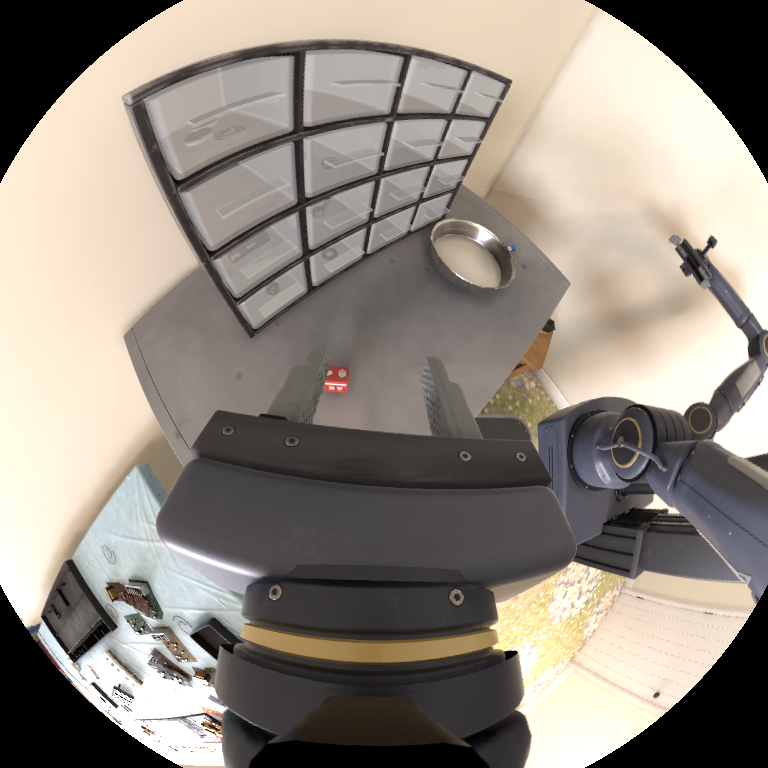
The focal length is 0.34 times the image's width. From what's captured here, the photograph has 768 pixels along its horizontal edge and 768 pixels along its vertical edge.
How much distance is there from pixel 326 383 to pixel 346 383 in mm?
21

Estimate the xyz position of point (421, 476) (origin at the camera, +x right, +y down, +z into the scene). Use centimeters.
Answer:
(1.0, 2.4, 6.5)

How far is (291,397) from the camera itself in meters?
0.105

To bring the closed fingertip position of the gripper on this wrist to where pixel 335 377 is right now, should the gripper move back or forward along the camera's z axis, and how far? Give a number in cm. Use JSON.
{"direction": "forward", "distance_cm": 10.0}

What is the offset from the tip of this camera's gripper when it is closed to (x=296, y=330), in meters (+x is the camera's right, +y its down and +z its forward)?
(-0.107, -0.056, 0.152)

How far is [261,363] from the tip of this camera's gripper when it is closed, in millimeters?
198

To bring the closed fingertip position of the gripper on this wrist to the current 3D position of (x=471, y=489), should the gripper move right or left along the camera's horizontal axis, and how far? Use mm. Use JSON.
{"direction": "right", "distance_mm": 29}

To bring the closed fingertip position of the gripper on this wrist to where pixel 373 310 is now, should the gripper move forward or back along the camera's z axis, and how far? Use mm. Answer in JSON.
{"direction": "forward", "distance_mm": 177}

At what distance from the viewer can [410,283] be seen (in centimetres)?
36.3

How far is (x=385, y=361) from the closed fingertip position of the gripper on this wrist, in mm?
163

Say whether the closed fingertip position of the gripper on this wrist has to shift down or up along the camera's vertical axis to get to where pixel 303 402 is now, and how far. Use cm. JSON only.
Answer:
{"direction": "down", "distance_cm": 2.0}

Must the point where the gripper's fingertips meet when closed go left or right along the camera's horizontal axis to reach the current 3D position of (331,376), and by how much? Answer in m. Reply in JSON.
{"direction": "left", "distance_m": 0.049}

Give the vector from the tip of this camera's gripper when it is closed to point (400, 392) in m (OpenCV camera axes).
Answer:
(0.025, 0.023, 0.155)

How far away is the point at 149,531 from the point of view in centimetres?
35.9

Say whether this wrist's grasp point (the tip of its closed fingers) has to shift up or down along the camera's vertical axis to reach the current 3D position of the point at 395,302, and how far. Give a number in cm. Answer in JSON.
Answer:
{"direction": "up", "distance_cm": 10.1}

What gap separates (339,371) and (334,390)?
1.63 inches

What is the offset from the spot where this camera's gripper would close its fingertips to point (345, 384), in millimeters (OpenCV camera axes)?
(-35, 13, 105)

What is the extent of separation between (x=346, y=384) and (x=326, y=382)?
0.069ft

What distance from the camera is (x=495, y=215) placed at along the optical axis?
18.15 inches

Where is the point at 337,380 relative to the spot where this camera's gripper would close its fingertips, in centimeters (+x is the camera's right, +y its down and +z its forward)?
(-4.3, 0.9, 10.0)
